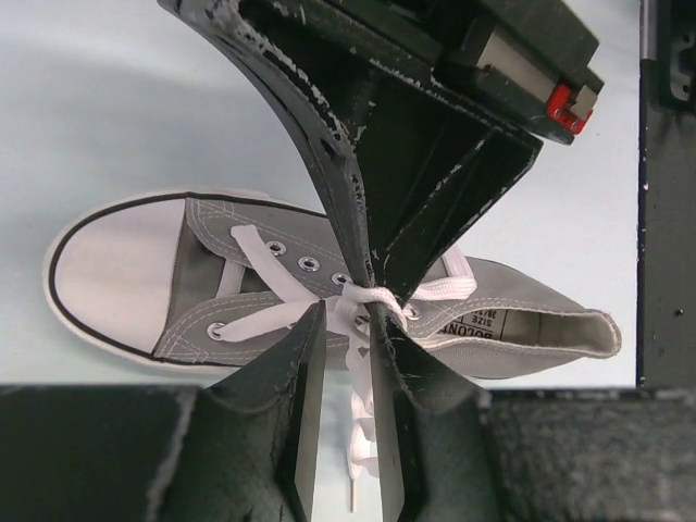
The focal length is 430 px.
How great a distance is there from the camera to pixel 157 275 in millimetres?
179

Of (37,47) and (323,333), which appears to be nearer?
(323,333)

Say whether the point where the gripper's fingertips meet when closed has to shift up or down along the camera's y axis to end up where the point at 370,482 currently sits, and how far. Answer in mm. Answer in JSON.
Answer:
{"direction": "down", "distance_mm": 104}

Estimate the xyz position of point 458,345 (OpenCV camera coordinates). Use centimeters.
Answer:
(4.8, 3.7, 19.2)

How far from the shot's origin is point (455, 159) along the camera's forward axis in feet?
0.393

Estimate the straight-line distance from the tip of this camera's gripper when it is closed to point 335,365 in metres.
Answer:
0.062

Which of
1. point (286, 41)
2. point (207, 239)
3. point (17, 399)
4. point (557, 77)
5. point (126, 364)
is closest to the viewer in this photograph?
point (17, 399)

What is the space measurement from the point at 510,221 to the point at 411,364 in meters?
0.208

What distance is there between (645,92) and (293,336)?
13.29 inches

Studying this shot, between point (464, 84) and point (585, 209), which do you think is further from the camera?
point (585, 209)

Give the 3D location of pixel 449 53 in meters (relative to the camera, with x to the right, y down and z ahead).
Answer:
(0.021, -0.045, 0.090)

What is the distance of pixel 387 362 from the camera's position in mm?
105

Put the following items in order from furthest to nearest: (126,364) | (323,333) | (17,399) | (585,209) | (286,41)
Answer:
(585,209)
(126,364)
(323,333)
(286,41)
(17,399)

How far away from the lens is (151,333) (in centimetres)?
17.9

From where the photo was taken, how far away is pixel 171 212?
0.625 feet

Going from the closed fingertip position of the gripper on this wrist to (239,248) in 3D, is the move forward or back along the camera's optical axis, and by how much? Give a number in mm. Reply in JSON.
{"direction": "forward", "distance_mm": 34}

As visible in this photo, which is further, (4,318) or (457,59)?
(4,318)

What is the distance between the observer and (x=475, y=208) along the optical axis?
0.449 ft

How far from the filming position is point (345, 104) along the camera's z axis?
0.092m

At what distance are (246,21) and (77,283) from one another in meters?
0.149

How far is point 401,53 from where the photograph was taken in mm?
85

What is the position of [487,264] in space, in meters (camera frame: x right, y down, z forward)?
(0.072, 0.000, 0.226)

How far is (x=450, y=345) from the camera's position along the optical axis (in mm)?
190

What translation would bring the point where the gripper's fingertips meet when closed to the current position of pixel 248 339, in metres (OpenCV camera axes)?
(-0.042, 0.014, 0.031)

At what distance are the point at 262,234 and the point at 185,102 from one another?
3.95 inches

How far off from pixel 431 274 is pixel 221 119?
0.146 m

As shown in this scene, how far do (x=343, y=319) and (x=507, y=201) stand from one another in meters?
0.165
